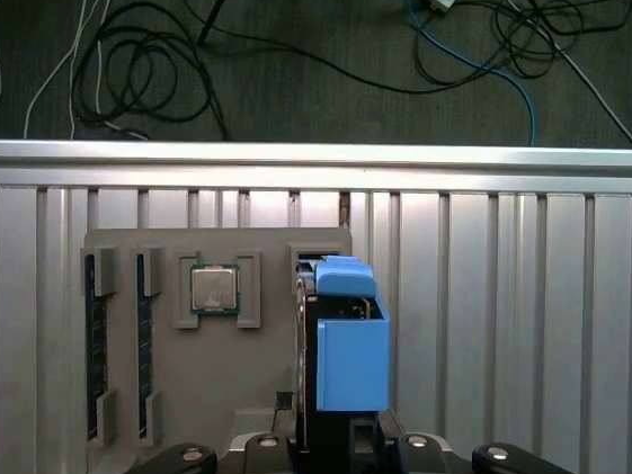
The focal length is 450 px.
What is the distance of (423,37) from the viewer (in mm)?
1211

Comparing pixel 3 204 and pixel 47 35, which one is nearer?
pixel 3 204

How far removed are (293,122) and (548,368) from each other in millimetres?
969

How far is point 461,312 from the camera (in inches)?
14.11

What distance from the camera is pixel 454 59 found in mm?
1214

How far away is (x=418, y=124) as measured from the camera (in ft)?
3.974

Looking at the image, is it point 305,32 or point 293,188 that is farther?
point 305,32

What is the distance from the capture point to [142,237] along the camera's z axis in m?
0.340

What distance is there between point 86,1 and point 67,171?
3.643 feet

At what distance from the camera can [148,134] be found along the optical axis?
46.85 inches

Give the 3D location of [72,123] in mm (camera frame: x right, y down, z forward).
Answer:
(-656, -307, 1186)

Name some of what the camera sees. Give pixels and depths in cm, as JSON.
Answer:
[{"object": "ribbed metal table", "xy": [534, 304], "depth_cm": 36.0}, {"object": "square processor chip", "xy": [214, 288], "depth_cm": 33.0}, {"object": "grey fixture", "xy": [270, 363], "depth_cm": 34.3}]

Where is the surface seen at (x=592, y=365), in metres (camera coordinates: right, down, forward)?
(0.225, 0.105, 0.362)

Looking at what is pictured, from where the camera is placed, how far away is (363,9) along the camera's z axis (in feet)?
3.952

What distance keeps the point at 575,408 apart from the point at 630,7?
4.340ft

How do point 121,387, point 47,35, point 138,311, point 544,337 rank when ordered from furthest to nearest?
point 47,35
point 544,337
point 121,387
point 138,311

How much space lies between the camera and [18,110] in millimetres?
1185

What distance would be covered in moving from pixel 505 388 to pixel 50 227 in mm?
386
